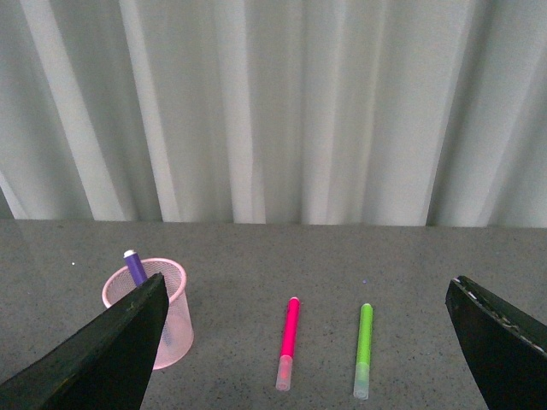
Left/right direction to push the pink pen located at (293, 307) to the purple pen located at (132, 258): left.
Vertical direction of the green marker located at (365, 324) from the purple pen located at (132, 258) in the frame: down
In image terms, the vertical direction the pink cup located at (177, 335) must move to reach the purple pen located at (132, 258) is up.
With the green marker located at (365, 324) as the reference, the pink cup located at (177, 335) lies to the left in the picture.
